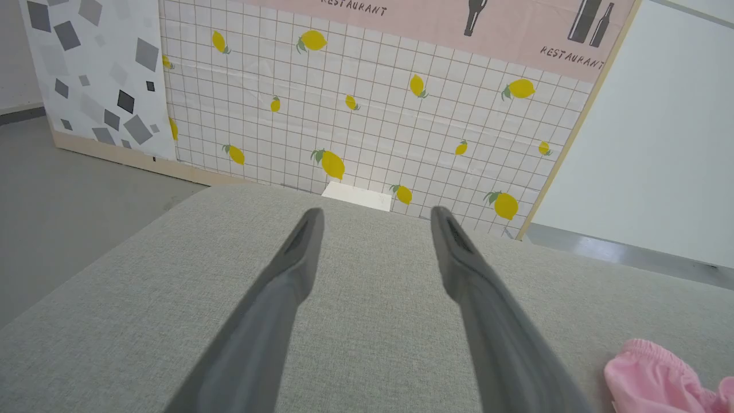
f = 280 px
The camera sees point (x=659, y=50) at a depth of 81.4 cm.
The range from the camera to point (x=545, y=176) is 86.8 cm.
In camera coordinates, the wall panel seen at (x=372, y=103) has a depth of 84.3 cm.
The estimated distance from the wall panel seen at (x=372, y=103) to point (x=426, y=391) is 76.4 cm.
